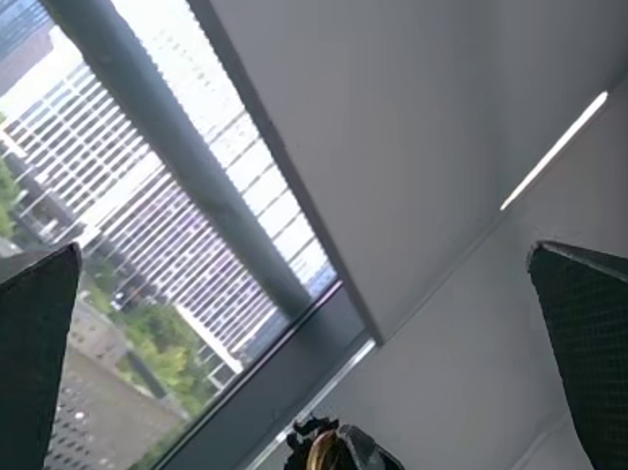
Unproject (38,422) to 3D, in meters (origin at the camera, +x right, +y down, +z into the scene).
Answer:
(-0.036, 0.024, 0.080)

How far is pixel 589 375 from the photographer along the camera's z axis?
0.090m

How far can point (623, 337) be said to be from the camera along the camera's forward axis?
0.082 meters

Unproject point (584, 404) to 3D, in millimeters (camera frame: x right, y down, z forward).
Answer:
(37, 23, 92)

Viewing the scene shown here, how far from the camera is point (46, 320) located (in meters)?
0.085

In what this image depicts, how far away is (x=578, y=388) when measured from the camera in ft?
0.309

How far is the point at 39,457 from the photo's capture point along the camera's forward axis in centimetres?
7.9

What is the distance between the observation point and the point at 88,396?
0.571 meters

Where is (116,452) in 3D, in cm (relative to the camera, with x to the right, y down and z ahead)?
(-21.4, 23.7, 67.5)

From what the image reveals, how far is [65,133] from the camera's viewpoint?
43.33 inches

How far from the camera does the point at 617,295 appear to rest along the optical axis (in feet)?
0.275

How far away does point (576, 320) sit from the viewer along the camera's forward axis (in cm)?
9.4
